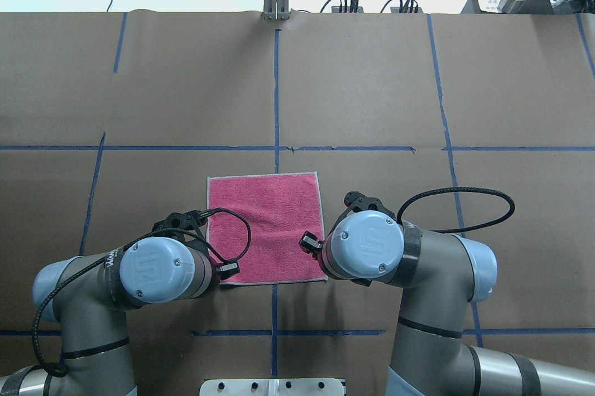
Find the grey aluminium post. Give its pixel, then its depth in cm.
(276, 6), 98.9 cm
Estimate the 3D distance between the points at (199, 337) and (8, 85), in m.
0.767
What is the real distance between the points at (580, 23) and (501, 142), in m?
0.449
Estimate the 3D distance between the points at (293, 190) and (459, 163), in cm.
38.4
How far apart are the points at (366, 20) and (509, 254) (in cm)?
67.5
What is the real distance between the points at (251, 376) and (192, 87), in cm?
66.2
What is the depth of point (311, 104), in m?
0.939
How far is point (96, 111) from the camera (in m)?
0.930
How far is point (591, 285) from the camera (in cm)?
79.2
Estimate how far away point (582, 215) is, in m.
0.852
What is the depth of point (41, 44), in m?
0.992
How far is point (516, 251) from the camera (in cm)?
81.9
